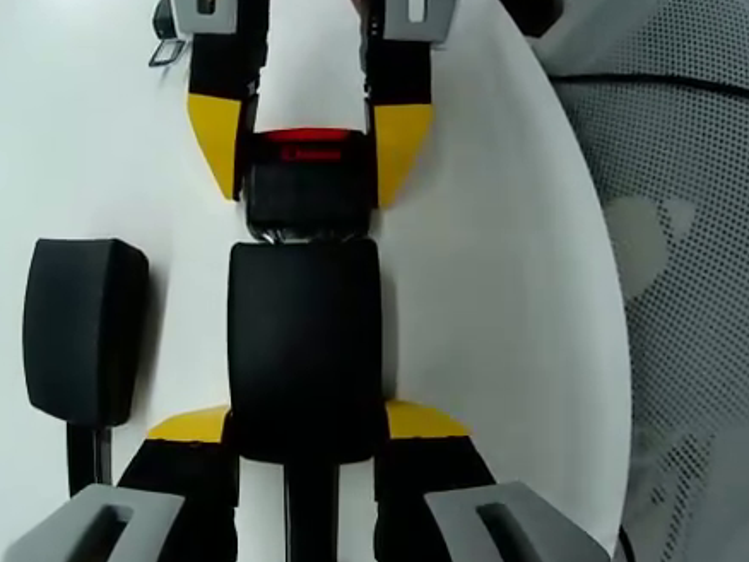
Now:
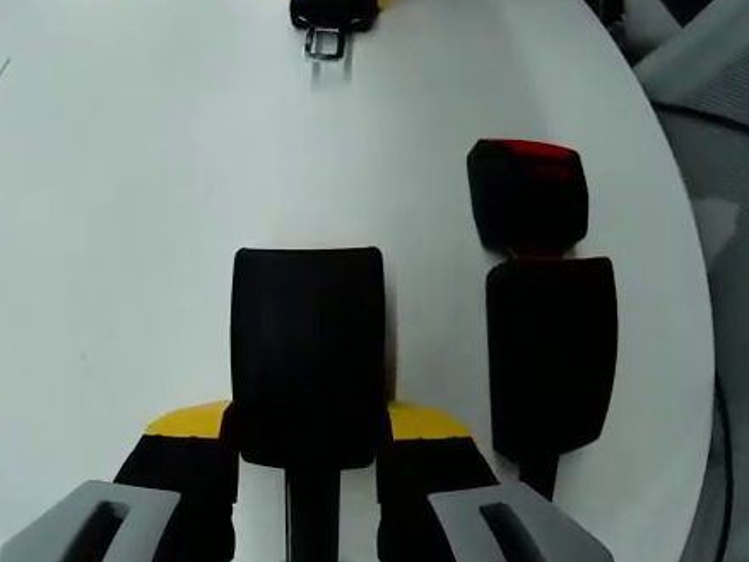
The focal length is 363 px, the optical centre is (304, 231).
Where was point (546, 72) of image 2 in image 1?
hidden
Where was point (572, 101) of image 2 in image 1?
hidden
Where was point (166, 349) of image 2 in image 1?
[15, 314]
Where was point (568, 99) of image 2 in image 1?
hidden
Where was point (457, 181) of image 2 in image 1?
hidden
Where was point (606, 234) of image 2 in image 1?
[442, 216]
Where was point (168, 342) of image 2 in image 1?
[16, 308]
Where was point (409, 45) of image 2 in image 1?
hidden
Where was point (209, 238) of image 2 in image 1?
[50, 226]
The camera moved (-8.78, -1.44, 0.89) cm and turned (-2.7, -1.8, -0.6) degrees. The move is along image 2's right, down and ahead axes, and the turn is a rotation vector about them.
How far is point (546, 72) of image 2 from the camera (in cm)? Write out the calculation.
Same point in image 1: hidden, so can't triangulate
Depth by eye ≈ 17.4 cm
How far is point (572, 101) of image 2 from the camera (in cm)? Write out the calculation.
Same point in image 1: hidden, so can't triangulate
Depth by eye ≈ 16.5 cm
